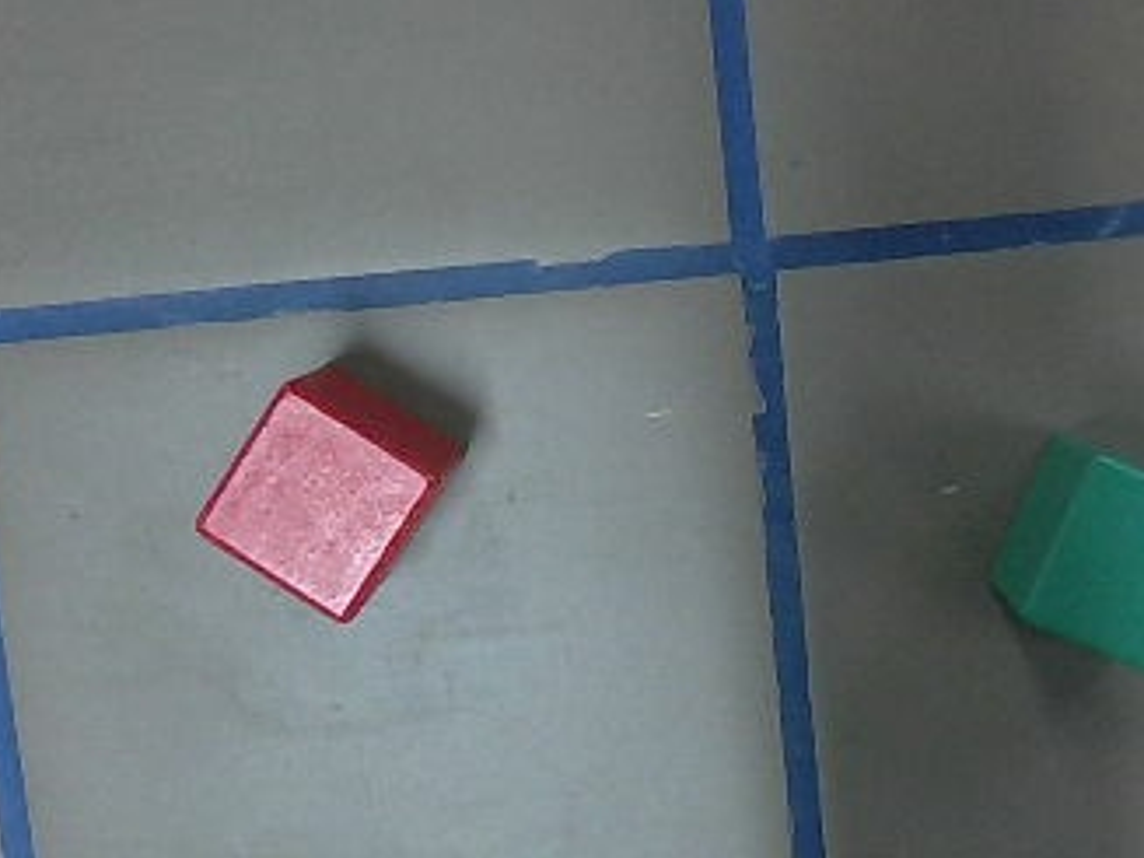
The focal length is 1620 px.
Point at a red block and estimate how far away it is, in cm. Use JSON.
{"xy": [337, 481], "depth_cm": 43.1}
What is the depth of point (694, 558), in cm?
48.2
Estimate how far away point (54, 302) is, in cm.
47.6
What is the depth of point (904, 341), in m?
0.473
